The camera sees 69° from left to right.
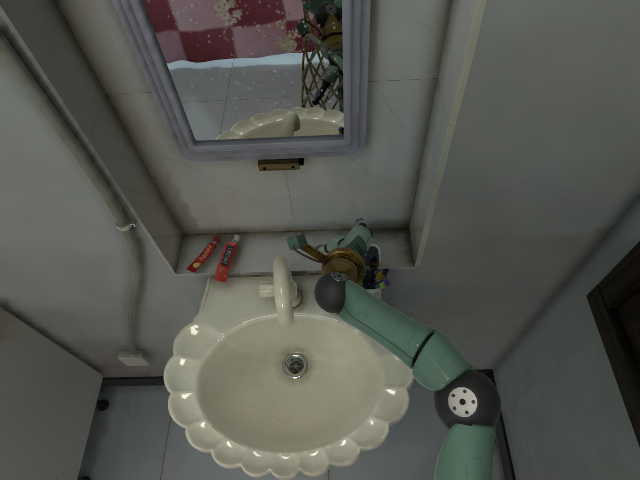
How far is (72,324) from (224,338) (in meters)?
0.598

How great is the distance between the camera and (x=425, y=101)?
31.63 inches

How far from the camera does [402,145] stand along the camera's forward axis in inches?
35.14

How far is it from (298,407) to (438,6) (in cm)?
84.4

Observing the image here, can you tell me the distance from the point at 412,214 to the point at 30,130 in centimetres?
75.9

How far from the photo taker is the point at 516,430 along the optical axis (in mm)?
1494

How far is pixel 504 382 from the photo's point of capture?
1591 mm

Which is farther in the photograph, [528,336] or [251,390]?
[528,336]

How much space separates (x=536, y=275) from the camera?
1106mm

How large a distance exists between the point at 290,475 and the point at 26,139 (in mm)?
734

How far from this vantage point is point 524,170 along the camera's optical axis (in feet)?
2.594

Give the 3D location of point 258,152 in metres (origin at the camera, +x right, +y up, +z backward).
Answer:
(-0.116, 0.165, -0.871)

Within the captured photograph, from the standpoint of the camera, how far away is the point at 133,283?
1.091 metres

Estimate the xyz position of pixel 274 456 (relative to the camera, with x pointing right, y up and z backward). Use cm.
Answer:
(-8.8, -41.7, -88.8)

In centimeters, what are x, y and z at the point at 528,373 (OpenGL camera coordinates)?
(62.4, -39.9, -138.1)

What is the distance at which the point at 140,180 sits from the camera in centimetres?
91.3

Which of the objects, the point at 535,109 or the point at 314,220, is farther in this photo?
the point at 314,220

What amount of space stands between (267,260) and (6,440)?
0.858 meters

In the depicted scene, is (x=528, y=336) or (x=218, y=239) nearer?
(x=218, y=239)

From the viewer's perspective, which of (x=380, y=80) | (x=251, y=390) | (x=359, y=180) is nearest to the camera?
(x=380, y=80)

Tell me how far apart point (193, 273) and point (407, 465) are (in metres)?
1.088

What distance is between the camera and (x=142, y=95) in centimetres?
79.0

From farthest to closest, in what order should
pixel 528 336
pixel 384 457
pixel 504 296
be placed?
1. pixel 384 457
2. pixel 528 336
3. pixel 504 296
